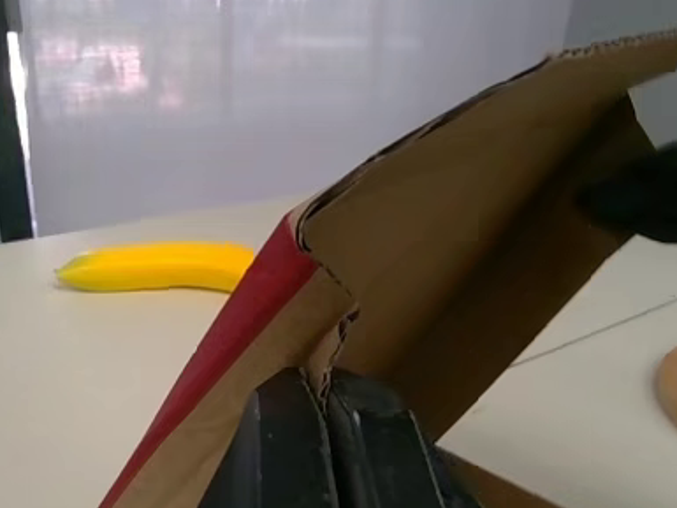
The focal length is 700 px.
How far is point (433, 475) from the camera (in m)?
0.070
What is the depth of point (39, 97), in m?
0.799
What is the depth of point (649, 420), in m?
0.403
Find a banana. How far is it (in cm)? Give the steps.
Location: (141, 264)
Edges: (155, 243), (155, 289)
Apparent size = 289 − 243 = 46 px
Physical size ≈ 3.7 cm
Distance = focal length × physical size / apparent size = 700 × 3.7 / 46 = 56.3 cm
